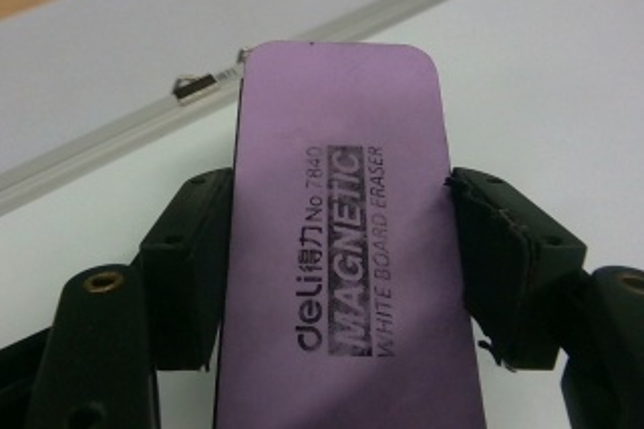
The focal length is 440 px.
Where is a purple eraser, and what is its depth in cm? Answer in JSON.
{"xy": [349, 343], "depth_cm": 7.7}
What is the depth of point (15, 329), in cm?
14.3
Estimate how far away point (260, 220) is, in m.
0.086
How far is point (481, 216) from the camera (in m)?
0.078
